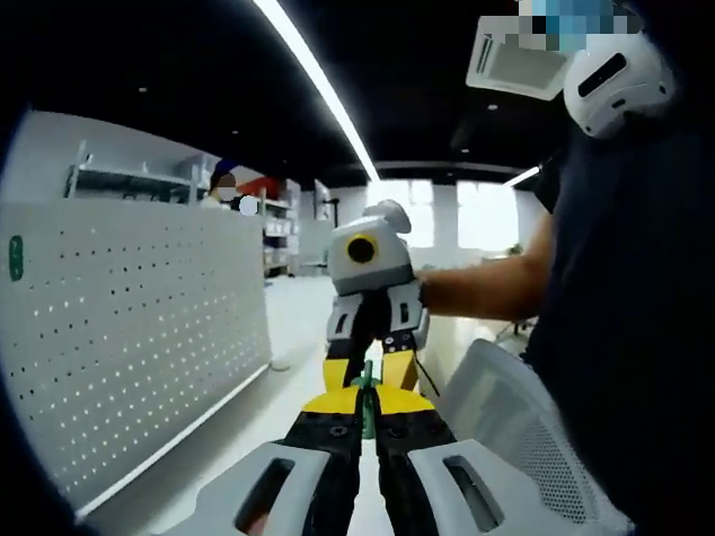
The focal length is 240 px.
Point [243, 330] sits 45.9 cm from the camera.
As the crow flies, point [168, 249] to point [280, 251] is 432.4 cm.
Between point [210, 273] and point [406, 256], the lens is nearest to point [406, 256].
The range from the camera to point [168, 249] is 27.6 cm.
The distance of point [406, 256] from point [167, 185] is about 292.6 cm.
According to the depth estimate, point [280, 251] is 442.2 cm from the camera.
